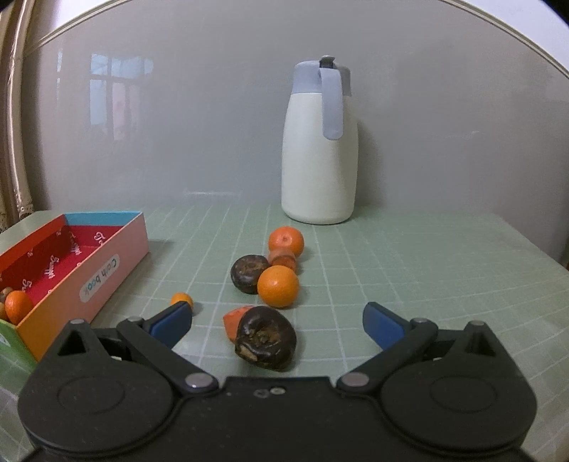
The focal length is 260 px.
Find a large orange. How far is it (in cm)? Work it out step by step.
Location: (277, 286)
Edges: (257, 286), (299, 286)
Apparent size = 299 - 257 = 42 px
Real size ~ 3.6 cm
Distance from the camera = focal length * real size / apparent size = 260 * 3.6 / 42 = 22.3 cm
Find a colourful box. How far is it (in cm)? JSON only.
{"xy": [70, 263], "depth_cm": 28.2}
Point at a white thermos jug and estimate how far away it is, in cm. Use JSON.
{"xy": [311, 114], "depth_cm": 34.2}
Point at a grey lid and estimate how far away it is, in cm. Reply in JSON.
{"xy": [307, 80], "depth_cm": 33.0}
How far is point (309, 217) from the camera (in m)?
0.407
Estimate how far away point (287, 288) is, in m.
0.222
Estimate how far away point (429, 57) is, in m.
0.371
